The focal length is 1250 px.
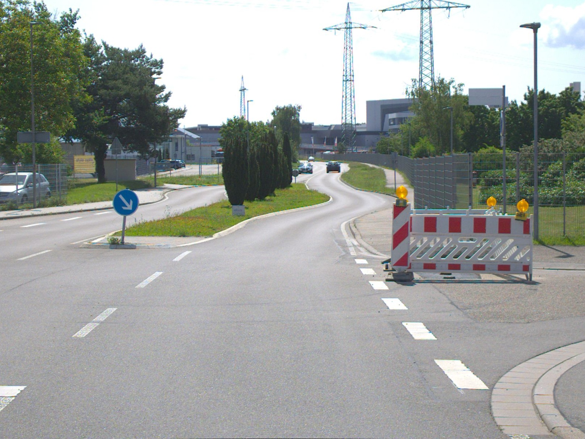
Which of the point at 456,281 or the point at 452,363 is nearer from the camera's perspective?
the point at 452,363

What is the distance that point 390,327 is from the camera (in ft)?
44.9

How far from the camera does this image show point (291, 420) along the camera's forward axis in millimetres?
8241

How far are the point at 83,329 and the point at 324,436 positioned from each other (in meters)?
5.91

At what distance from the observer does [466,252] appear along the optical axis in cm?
2464

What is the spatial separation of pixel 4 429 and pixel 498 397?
363 cm

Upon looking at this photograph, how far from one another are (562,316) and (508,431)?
7.22 m

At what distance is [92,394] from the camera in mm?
9140

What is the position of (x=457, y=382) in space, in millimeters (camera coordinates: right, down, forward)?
(1309, 1282, 9952)

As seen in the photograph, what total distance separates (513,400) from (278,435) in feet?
7.11

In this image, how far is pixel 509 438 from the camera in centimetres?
787

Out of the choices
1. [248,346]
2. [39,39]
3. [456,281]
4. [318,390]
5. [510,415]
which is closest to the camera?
[510,415]

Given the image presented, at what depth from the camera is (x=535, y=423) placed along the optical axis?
8.29 metres

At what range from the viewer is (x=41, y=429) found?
7952 millimetres

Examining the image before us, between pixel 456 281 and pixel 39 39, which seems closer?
pixel 456 281

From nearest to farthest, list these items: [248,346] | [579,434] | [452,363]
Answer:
[579,434]
[452,363]
[248,346]

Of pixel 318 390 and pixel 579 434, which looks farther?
pixel 318 390

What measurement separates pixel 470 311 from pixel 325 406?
700cm

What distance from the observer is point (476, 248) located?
81.3ft

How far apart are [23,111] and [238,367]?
61.5 metres

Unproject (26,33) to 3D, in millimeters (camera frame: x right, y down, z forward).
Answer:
(-13978, -9681, 65542)

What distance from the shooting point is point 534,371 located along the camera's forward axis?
1059 cm

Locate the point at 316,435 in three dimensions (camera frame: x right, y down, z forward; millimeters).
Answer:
(148, 1341, 7835)
